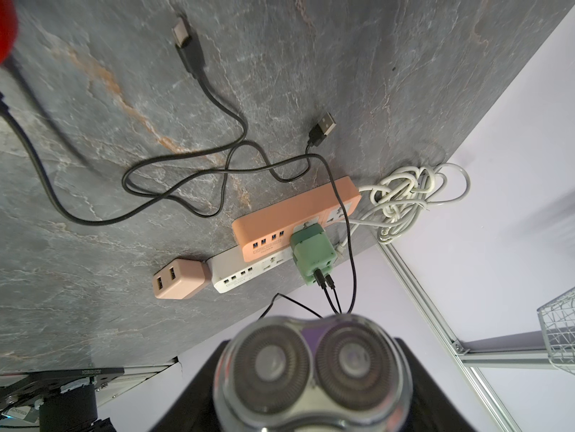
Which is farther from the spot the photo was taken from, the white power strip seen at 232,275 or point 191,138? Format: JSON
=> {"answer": "white power strip seen at 232,275"}
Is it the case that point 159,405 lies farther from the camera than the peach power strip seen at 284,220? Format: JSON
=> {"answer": true}
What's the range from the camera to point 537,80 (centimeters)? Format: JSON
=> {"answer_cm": 33.3}
